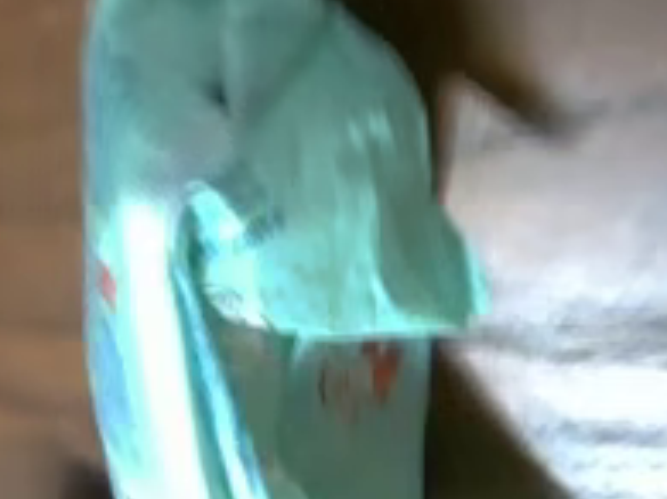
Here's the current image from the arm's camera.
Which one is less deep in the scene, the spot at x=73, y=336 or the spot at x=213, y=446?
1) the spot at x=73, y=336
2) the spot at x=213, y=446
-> 2
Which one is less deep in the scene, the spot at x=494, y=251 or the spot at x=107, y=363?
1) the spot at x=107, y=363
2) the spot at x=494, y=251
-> 1
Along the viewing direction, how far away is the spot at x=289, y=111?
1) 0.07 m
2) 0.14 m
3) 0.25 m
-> 2
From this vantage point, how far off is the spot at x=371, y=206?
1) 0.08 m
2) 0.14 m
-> 2
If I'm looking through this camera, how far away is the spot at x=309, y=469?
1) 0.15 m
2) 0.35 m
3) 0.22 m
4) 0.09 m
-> 1
